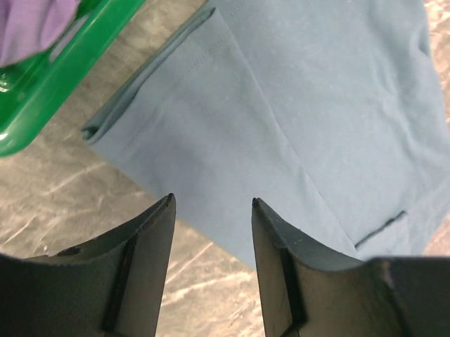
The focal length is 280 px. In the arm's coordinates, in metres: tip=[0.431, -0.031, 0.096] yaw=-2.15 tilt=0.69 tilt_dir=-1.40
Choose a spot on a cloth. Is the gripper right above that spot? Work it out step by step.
Cloth: pixel (302, 105)
Spot straight below the gripper: (163, 154)
Gap right in the image ≈ 0.138 m
Gap up in the image ≈ 0.025 m
Image right, in the arm's axes = (cos(yaw), sin(yaw)) = (cos(-2.15), sin(-2.15)) = (-0.547, -0.837)
Image up, in the arm's axes = (-sin(yaw), cos(yaw)) = (0.837, -0.547)
Move = gap right × image right + gap up × image up = 0.138 × (-0.547, -0.837) + 0.025 × (0.837, -0.547) = (-0.055, -0.129) m
Target = tip + move = (0.431, -0.031) + (-0.055, -0.129) = (0.376, -0.160) m
Length of the move = √((-0.055)² + (-0.129)²) = 0.140 m
Lined up (within 0.02 m)? 0.140 ≥ 0.02, so no
